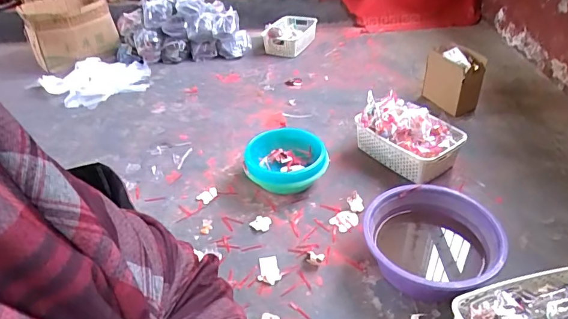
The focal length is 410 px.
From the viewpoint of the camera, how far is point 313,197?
115.1cm

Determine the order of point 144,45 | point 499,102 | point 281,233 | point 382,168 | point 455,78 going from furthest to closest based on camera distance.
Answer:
point 144,45 → point 499,102 → point 455,78 → point 382,168 → point 281,233

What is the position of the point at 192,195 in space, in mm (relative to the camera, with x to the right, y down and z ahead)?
(-271, 106, 1214)

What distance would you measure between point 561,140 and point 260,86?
1.085 meters

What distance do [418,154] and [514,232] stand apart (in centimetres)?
30.3

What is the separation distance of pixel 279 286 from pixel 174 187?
520 millimetres

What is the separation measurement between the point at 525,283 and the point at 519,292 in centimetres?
2.6

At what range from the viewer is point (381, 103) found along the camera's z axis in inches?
48.23

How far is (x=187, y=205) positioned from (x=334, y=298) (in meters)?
0.518

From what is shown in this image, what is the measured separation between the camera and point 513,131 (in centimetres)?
128.6

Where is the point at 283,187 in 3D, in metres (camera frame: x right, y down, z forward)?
(-0.001, 0.074, 1.093)

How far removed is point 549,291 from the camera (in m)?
0.771

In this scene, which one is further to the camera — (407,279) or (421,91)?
(421,91)

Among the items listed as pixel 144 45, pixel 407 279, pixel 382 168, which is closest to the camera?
pixel 407 279

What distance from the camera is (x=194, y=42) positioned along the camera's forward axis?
1956 mm

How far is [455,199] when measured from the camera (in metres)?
0.980

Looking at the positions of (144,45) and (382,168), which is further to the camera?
(144,45)

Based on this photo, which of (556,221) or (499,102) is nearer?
(556,221)

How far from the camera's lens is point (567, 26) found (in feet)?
4.799

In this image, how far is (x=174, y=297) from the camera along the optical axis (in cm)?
28.2

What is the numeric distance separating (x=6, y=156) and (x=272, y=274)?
0.837 metres

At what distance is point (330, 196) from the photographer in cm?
113.9

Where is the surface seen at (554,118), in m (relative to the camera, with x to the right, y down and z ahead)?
(0.938, -0.143, 1.424)
